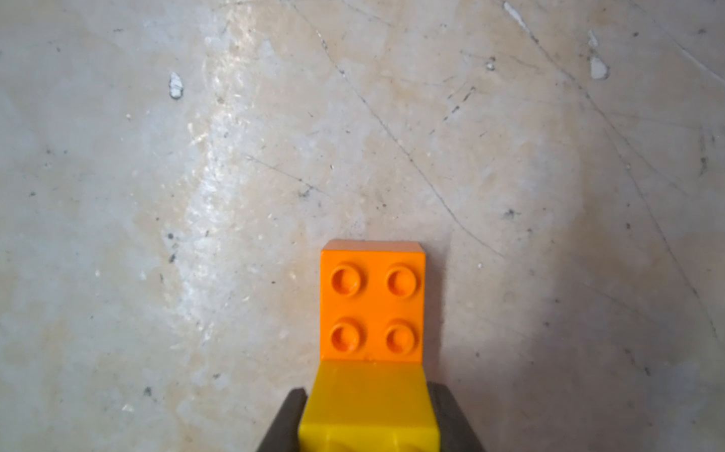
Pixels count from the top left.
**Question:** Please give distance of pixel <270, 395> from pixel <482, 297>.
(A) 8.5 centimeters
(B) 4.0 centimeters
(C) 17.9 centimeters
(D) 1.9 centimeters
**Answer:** A

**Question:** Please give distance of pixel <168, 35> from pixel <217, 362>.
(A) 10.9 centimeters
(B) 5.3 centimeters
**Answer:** A

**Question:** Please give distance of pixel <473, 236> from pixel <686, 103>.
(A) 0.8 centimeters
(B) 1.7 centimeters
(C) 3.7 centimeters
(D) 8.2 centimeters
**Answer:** D

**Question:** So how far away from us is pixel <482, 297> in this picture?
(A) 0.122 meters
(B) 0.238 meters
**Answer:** A

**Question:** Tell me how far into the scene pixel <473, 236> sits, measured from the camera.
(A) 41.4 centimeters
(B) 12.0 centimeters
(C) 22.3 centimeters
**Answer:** B

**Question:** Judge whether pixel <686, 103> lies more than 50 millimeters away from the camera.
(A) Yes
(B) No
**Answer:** A

